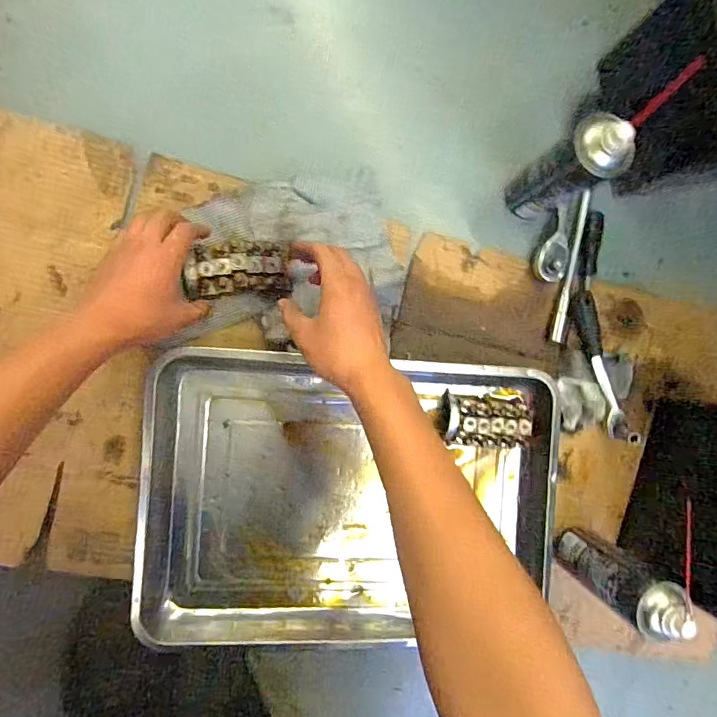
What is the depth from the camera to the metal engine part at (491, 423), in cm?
58.8
